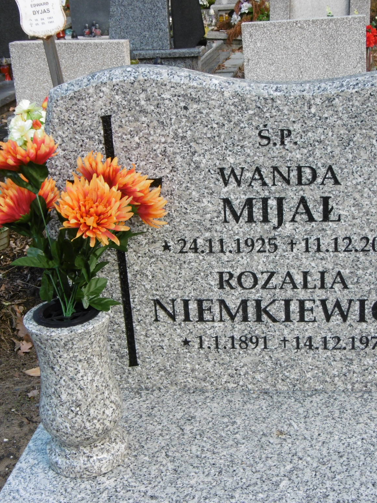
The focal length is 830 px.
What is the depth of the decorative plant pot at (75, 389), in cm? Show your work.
Endpoints: (52, 301), (78, 477)
Actual size ≈ 31.9 cm
Size in pixels = √((78 − 52)² + (477 − 301)²) = 178 px
Depth = focal length × actual size ÷ size in pixels = 830 × 31.9 ÷ 178 = 148.7 cm
